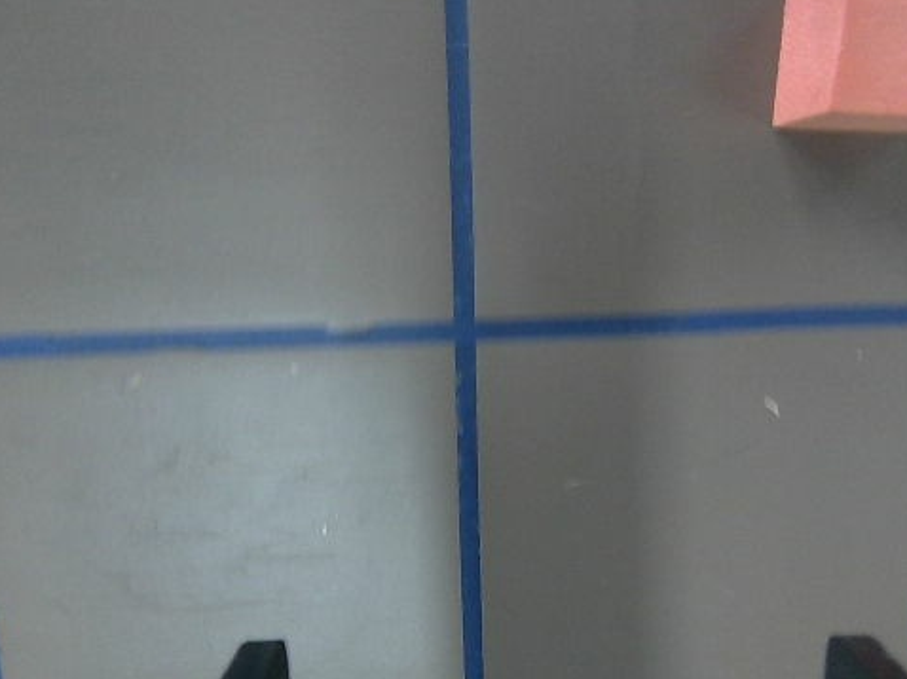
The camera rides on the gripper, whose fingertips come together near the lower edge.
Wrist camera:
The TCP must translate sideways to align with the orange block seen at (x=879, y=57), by twelve centimetres right.
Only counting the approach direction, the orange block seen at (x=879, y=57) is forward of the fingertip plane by nineteen centimetres.
